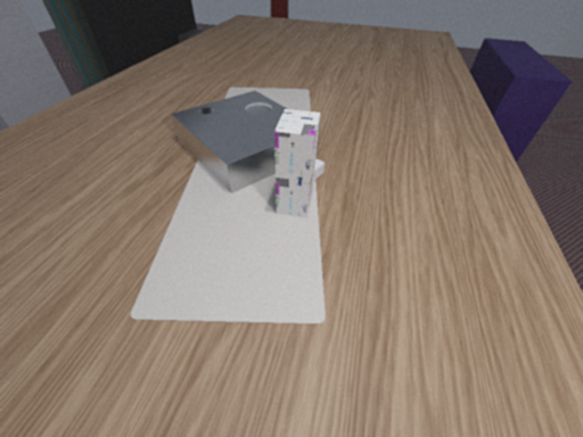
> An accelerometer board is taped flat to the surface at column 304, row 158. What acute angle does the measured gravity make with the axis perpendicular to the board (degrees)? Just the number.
90
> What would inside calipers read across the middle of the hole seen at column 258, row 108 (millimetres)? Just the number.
50
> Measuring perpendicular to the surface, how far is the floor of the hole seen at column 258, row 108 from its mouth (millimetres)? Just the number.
5
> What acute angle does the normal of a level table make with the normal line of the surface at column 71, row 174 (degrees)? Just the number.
0
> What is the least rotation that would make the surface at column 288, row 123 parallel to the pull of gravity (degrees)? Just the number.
90
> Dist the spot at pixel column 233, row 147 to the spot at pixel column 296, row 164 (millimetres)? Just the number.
135
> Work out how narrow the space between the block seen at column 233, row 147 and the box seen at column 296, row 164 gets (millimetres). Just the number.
41
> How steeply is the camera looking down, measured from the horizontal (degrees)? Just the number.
45
